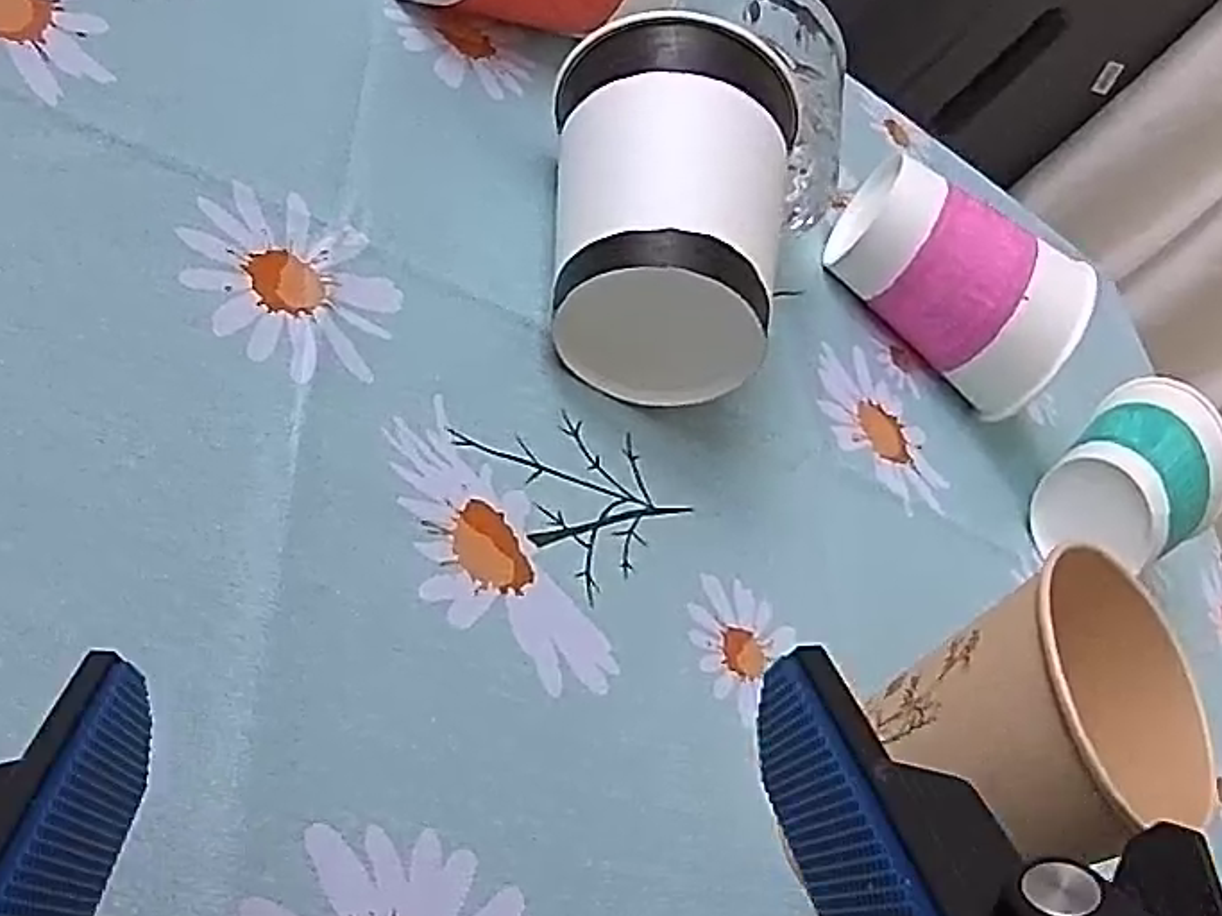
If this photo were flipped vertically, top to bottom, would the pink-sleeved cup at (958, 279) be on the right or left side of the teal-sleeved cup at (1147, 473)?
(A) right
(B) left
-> B
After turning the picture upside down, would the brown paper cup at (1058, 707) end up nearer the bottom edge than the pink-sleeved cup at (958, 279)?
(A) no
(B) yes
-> A
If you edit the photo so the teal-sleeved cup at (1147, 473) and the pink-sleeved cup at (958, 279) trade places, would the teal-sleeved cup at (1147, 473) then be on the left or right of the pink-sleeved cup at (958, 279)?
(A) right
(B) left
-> B
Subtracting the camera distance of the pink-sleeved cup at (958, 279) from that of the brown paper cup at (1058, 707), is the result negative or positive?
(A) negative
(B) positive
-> A
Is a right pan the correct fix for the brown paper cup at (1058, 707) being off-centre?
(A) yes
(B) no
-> A
